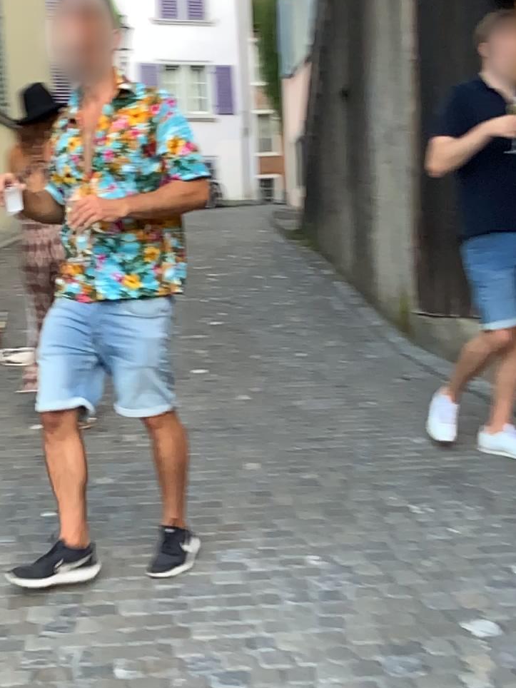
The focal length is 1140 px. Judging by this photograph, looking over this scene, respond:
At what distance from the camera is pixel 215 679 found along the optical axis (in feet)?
9.54

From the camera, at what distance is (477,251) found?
4.93 metres

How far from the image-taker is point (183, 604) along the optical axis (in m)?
3.41

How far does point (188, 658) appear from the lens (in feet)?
9.96

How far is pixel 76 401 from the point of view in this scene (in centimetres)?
349

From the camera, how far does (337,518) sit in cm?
418

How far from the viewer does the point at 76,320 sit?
11.5 feet

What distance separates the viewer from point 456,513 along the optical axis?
423 centimetres
